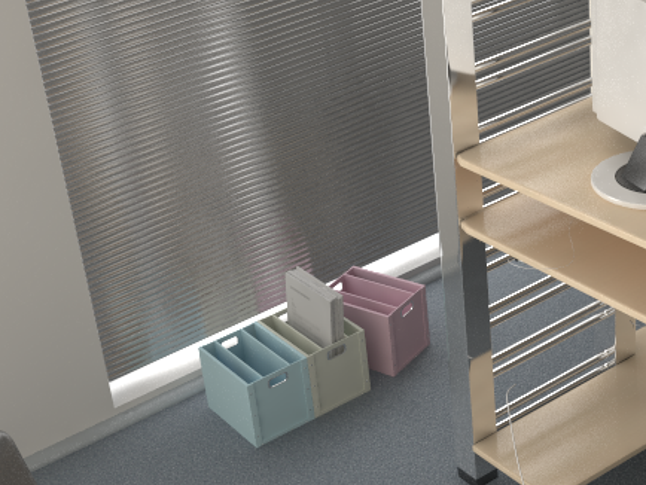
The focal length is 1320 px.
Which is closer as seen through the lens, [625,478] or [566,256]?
[566,256]

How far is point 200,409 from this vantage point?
141 inches

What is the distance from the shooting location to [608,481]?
3.15 m

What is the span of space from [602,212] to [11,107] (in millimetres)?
1412

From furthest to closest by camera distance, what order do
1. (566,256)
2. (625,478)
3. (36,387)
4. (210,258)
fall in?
1. (210,258)
2. (36,387)
3. (625,478)
4. (566,256)

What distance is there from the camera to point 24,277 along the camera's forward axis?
3246 millimetres

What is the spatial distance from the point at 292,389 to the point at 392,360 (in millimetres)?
329

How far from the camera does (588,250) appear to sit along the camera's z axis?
8.72ft

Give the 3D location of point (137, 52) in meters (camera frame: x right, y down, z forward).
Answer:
(-0.47, -0.48, 3.30)

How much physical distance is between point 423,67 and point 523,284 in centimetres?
72

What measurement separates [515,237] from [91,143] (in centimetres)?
116

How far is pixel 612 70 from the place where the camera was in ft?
8.48

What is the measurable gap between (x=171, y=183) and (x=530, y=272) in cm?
119

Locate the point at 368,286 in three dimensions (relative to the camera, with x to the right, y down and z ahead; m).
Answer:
(0.13, 0.12, 3.72)

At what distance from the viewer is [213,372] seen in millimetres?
3475

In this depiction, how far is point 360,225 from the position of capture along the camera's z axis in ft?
12.9

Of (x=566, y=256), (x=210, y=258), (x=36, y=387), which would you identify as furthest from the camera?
(x=210, y=258)

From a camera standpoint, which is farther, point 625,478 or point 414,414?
point 414,414

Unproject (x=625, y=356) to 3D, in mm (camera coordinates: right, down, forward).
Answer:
(762, 286, 3343)

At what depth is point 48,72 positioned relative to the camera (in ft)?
10.4

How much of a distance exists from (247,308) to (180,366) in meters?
0.26

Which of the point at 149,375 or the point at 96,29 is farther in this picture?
the point at 149,375

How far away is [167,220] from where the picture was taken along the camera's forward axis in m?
3.53
